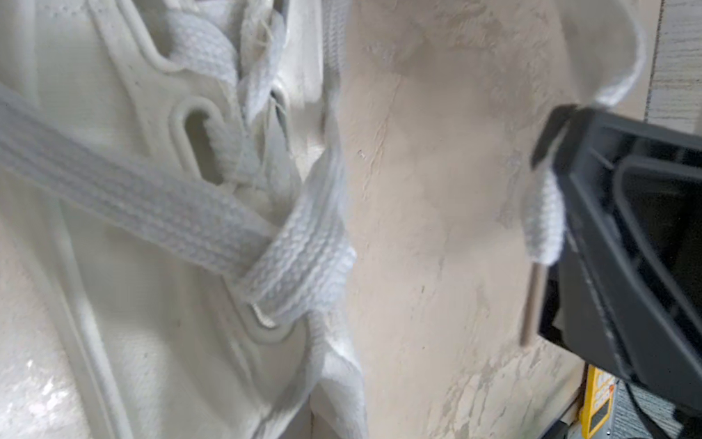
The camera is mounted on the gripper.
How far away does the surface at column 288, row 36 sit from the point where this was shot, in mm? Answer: 129 mm
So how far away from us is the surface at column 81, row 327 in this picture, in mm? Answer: 117 mm
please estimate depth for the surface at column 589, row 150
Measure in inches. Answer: 3.9 in
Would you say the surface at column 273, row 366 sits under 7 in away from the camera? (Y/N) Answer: Y
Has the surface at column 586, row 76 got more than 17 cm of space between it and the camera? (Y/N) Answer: N
